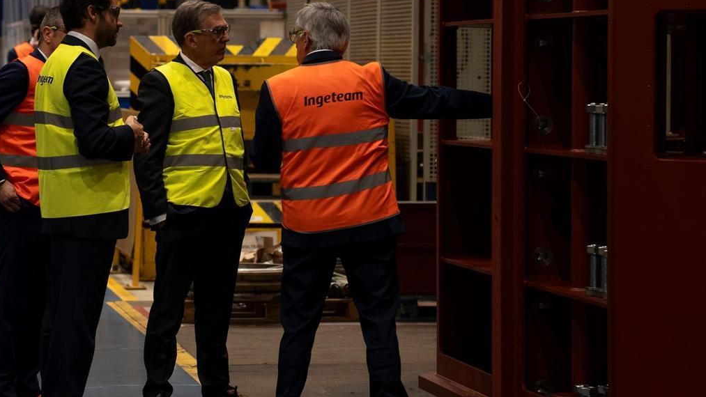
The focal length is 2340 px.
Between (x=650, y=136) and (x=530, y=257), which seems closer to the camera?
(x=650, y=136)

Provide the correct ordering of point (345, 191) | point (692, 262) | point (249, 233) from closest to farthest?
point (692, 262) < point (345, 191) < point (249, 233)

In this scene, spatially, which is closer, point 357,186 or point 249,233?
point 357,186

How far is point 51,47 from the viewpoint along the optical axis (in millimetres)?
10641

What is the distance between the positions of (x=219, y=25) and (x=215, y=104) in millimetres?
353

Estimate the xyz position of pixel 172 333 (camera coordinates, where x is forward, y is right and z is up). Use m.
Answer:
(10.45, -0.81, -0.61)

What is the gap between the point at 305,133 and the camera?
31.2 feet

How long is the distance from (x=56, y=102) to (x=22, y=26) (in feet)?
101

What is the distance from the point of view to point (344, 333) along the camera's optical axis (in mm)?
15432

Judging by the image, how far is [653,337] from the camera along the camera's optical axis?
817 centimetres

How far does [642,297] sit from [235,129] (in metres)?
2.88

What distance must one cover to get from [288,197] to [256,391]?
2694 millimetres

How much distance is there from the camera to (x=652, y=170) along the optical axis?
8.09 m

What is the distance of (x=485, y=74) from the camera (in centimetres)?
1853

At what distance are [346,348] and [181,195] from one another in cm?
444

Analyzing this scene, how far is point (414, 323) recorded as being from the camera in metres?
16.1

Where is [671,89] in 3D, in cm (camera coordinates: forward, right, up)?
(1129, 154, 53)

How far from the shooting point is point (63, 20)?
972cm

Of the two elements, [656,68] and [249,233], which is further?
[249,233]

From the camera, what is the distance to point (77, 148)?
9.34 metres

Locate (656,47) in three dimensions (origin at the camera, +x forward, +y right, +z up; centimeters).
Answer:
(810, 105, 52)

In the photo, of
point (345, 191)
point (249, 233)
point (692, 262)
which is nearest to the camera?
point (692, 262)

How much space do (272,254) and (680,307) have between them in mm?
9046
